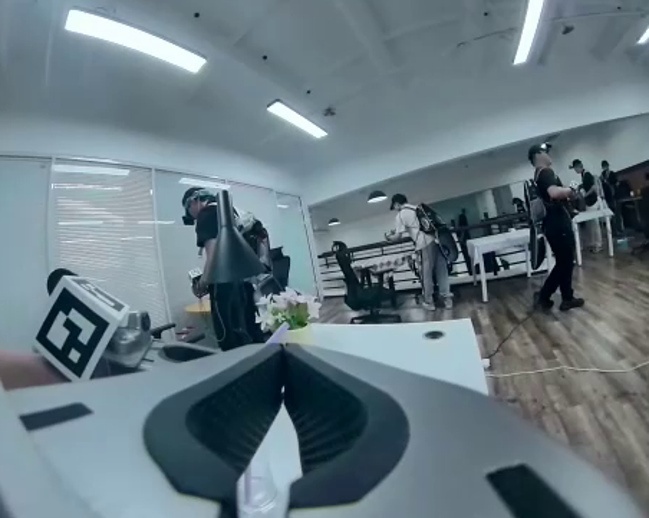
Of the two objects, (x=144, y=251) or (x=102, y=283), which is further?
(x=144, y=251)

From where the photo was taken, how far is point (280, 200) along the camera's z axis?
12.921 ft

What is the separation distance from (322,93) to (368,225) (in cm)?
316.1

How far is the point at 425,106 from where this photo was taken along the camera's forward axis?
3.439m

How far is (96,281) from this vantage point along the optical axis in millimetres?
1410

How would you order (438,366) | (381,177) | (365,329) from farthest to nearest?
(381,177), (365,329), (438,366)

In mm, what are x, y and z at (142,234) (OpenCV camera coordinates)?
(-1967, -242, 1864)

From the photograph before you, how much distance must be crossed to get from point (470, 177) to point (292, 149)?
3.847 metres

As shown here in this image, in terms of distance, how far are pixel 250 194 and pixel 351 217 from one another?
111.45 inches

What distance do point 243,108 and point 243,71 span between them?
702 millimetres

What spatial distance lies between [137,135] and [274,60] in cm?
211.6

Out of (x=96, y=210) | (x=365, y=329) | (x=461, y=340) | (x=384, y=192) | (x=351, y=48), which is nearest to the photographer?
(x=461, y=340)

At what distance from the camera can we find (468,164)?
408.6cm

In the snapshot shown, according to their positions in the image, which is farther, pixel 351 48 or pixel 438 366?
pixel 351 48

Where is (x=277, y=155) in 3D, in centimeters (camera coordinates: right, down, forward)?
(-91.2, -210.6, 404.3)

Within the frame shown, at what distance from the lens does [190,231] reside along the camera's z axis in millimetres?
2350

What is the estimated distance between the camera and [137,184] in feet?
6.035

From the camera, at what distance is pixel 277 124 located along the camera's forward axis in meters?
3.405

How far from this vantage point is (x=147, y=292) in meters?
1.830

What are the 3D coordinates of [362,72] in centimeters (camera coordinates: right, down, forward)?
(71.0, -294.2, 279.1)

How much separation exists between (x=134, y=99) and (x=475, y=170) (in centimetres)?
619.7

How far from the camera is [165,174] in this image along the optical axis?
7.059ft

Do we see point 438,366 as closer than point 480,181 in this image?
Yes
